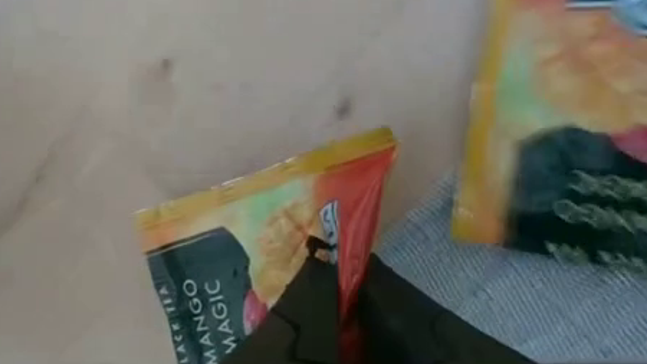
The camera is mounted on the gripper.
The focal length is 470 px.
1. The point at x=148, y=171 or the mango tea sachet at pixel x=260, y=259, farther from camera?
the point at x=148, y=171
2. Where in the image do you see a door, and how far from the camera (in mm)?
no door visible
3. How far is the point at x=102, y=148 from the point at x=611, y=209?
131 millimetres
